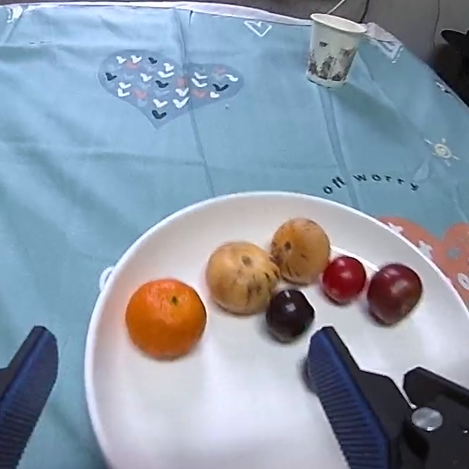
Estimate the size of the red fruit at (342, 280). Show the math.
Real size ≈ 3.3 cm
Opposite edges: (331, 301), (356, 259)
Apparent size = √((356 - 331)² + (301 - 259)²) = 49 px
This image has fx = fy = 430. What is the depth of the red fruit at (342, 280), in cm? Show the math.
Distance from the camera = focal length · real size / apparent size = 430 · 3.3 / 49 = 29.0 cm
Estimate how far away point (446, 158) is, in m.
0.43
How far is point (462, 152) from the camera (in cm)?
43.8
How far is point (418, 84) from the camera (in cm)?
54.9
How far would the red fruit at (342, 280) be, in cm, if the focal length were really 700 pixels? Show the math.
Distance from the camera = focal length · real size / apparent size = 700 · 3.3 / 49 = 47.1 cm
